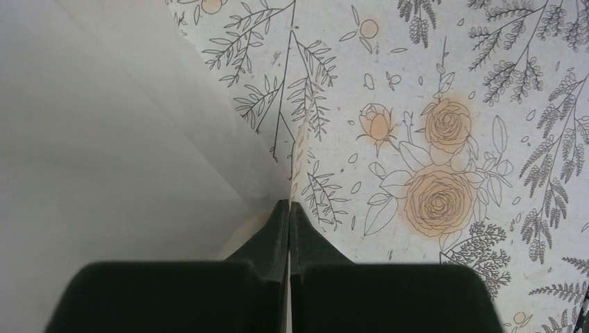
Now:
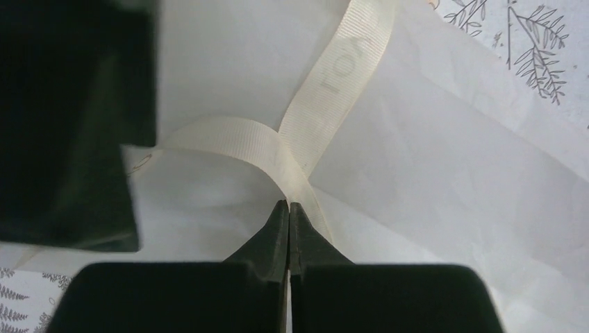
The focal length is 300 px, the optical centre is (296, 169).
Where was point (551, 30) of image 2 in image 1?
[323, 66]
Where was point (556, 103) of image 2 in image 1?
[318, 139]
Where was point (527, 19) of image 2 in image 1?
[305, 48]
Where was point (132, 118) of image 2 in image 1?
moved
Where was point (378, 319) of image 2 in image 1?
on the gripper
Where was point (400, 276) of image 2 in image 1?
on the gripper
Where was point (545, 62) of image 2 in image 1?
[314, 95]
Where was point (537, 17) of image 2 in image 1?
[314, 50]
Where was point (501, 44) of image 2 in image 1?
[278, 64]
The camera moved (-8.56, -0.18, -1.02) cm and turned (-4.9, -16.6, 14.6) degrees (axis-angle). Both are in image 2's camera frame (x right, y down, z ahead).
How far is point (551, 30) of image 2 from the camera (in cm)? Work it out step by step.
Same point in image 1: (323, 66)
Lens distortion: small
With the camera's turn undone = (323, 66) rotated by (4.9, 16.6, -14.6) degrees = (383, 14)
Parallax in x = 383 - 551 = -168 px
Pixels from centre = 383 - 296 = 87 px
Depth = (focal length * move right - pixels from centre * move ahead) / parallax = (300 * (-8.56) - 87 * (-1.02)) / (-168) = (-2568 - (-88.74)) / (-168) = -2479.26 / (-168) = 14.8 cm
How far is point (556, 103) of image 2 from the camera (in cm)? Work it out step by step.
Same point in image 1: (318, 139)
Lens distortion: small
With the camera's turn undone = (318, 139) rotated by (4.9, 16.6, -14.6) degrees = (397, 94)
Parallax in x = 397 - 556 = -159 px
Pixels from centre = 397 - 296 = 101 px
Depth = (focal length * move right - pixels from centre * move ahead) / parallax = (300 * (-8.56) - 101 * (-1.02)) / (-159) = (-2568 - (-103.02)) / (-159) = -2464.98 / (-159) = 15.5 cm
